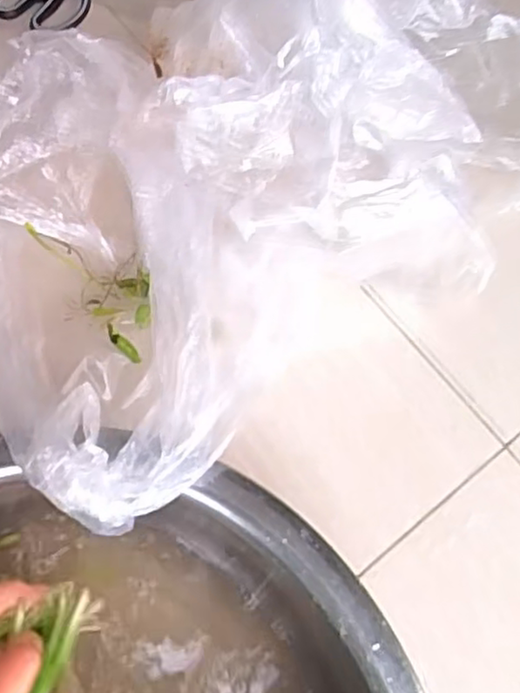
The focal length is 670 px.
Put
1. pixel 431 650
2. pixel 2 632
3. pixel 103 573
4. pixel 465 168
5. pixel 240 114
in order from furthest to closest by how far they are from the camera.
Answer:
1. pixel 465 168
2. pixel 431 650
3. pixel 103 573
4. pixel 2 632
5. pixel 240 114

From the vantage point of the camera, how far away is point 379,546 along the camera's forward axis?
480 mm

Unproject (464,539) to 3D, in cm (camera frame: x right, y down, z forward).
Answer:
(13.4, 12.4, 48.8)

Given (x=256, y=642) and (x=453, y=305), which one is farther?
(x=453, y=305)

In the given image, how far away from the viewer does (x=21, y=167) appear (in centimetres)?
46.4

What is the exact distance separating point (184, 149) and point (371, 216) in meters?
0.123

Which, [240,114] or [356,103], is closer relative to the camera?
[240,114]

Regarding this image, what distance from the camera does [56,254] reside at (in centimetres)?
50.0

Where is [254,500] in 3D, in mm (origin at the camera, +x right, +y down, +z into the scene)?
(-4, 78, 369)

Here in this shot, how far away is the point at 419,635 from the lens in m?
0.471

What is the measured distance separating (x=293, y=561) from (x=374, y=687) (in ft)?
0.209

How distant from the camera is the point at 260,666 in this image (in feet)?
1.396

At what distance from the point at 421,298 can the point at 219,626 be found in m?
0.263

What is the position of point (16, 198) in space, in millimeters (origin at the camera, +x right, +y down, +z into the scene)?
(-181, -111, 472)

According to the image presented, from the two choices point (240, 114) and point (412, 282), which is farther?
point (412, 282)

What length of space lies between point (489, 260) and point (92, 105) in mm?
295

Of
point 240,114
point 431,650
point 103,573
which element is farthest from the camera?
point 431,650

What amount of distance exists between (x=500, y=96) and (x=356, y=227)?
24.0 cm

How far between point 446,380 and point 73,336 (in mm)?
271

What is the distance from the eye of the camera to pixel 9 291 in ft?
1.295

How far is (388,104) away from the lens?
0.398 meters

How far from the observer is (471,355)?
518mm

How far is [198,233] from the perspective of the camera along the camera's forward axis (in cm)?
38.4
